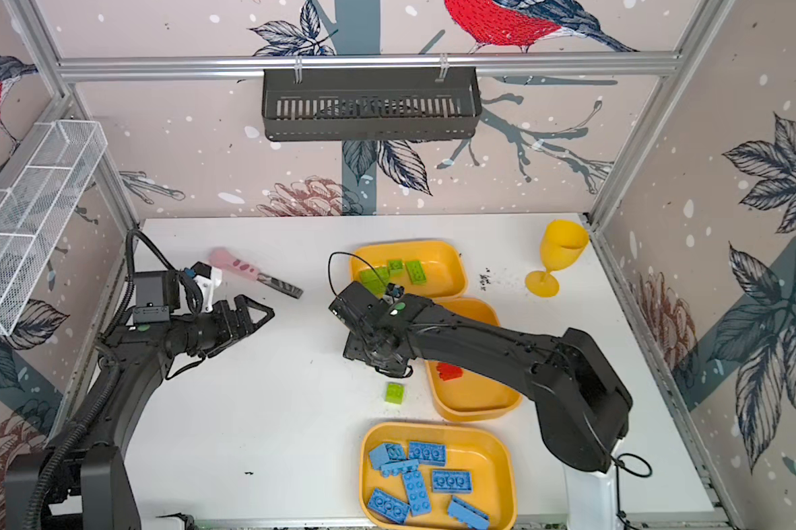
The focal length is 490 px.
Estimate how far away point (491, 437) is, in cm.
82.3
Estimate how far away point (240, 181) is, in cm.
121.8
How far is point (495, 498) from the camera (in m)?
0.814
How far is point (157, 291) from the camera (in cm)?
68.7
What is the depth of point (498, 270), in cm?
115.4
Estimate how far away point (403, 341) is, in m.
0.655
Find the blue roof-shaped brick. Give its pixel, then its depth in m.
(381, 454), 0.831 m
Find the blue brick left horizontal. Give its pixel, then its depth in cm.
(383, 503), 79.0 cm
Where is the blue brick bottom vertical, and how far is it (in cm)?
(394, 468), 82.3 cm
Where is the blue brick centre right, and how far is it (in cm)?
(446, 481), 81.3 cm
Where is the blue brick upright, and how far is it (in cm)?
(418, 500), 79.9 cm
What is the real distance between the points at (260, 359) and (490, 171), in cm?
70.8
